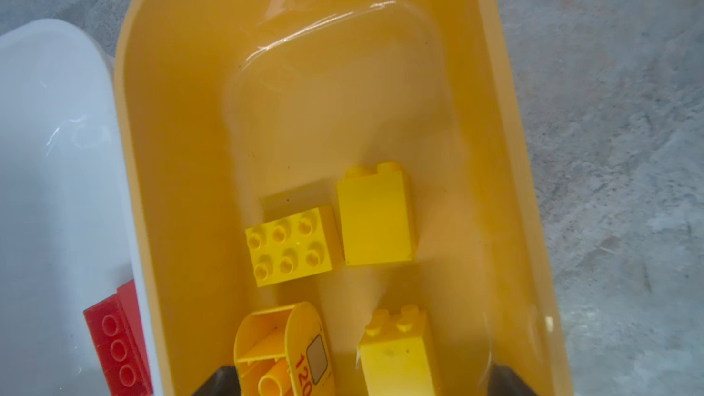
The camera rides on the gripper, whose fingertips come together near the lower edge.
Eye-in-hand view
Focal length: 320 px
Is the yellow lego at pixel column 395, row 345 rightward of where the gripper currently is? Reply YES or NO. YES
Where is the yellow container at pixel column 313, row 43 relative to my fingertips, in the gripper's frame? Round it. 3 cm left; 8 cm up; 14 cm forward
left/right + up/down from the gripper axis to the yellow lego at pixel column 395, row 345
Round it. 2 cm right; 3 cm down
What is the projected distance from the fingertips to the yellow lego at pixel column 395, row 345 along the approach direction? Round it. 4 cm
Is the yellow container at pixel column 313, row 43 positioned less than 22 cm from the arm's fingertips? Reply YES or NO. YES
